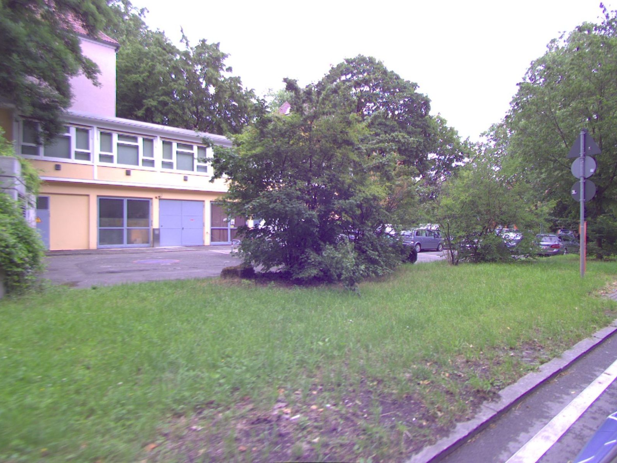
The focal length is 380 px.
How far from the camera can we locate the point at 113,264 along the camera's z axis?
15755 mm

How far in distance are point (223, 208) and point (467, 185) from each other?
862cm

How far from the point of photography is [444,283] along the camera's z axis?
913 centimetres

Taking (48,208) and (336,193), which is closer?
(336,193)

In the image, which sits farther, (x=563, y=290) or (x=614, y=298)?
(x=563, y=290)

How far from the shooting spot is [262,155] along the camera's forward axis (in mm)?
9719

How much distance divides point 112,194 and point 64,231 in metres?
3.30

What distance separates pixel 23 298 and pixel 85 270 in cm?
699

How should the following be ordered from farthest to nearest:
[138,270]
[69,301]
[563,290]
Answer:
[138,270] > [563,290] > [69,301]

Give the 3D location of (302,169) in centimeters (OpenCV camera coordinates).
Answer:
(-18, -165, 1064)

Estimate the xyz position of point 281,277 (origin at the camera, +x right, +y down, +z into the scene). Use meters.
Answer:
(-0.71, 1.19, 10.32)

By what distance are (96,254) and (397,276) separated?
17151mm

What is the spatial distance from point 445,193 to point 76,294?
12.7m

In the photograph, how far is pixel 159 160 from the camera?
25.5 meters

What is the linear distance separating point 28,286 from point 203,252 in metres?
13.4

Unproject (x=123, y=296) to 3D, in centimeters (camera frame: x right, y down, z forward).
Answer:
(-376, 126, 786)

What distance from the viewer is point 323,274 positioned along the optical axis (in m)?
9.92

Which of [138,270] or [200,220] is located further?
[200,220]

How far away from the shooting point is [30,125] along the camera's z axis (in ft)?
63.8

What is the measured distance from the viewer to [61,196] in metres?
22.4

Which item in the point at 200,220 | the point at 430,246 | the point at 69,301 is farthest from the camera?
the point at 200,220

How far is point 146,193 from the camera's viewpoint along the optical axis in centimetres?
2532

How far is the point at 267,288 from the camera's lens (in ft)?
29.4
